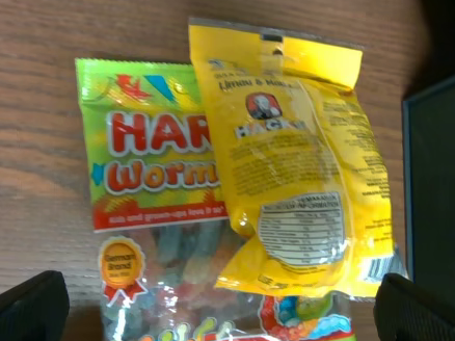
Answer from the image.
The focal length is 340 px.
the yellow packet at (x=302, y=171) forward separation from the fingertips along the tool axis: 6.5 cm.
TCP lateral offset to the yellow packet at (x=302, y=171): 3.8 cm right.
